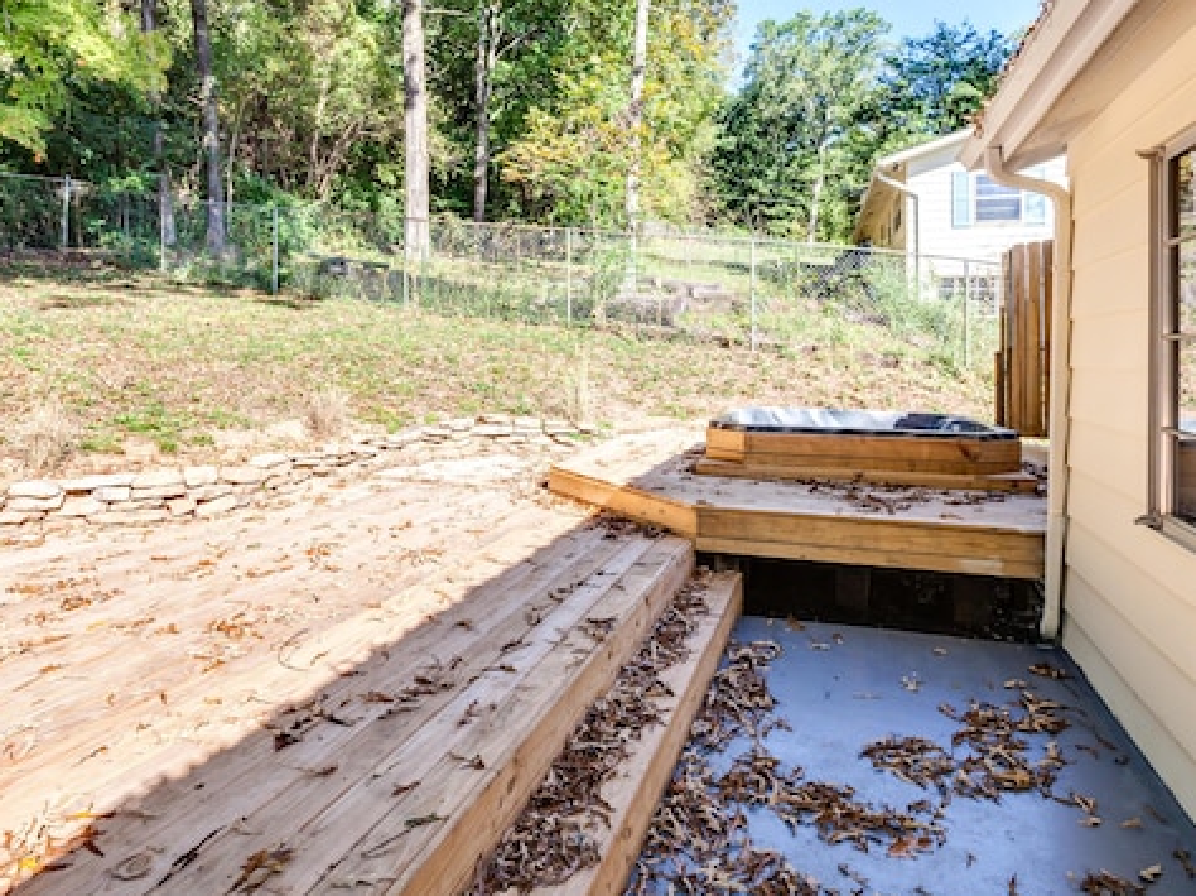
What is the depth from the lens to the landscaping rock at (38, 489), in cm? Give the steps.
Edges: (7, 491), (63, 491)
Physical size parallel to the image plane ≈ 29.6 cm
Size in pixels = 63 − 7 = 56 px
Focal length ≈ 760 px
Depth = focal length × physical size / size in pixels = 760 × 29.6 / 56 = 401.7 cm
